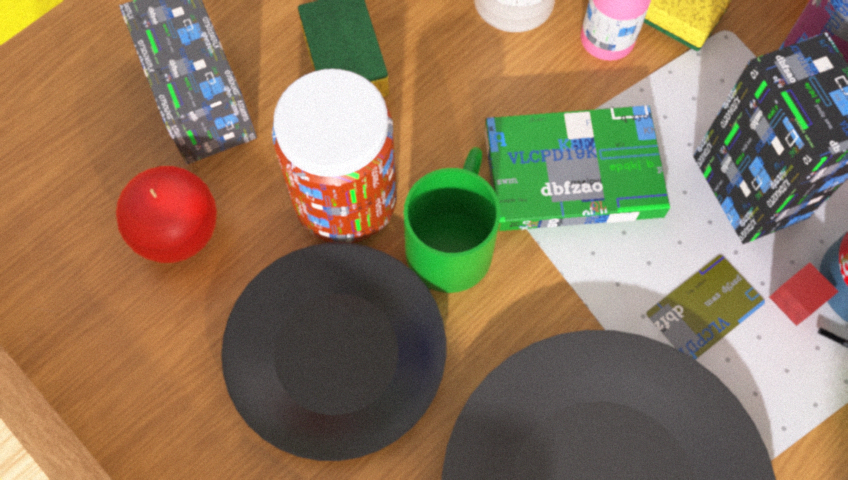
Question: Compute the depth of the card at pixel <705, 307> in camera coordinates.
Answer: 77.2 centimetres

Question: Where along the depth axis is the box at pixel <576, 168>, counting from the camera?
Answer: 79.4 centimetres

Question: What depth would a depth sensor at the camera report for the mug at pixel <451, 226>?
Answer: 79.6 centimetres

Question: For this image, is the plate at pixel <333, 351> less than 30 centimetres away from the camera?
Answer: nope

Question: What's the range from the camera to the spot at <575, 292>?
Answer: 77.9 centimetres

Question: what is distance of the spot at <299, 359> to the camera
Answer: 75.4 centimetres

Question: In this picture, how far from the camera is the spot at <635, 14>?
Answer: 79.8 centimetres

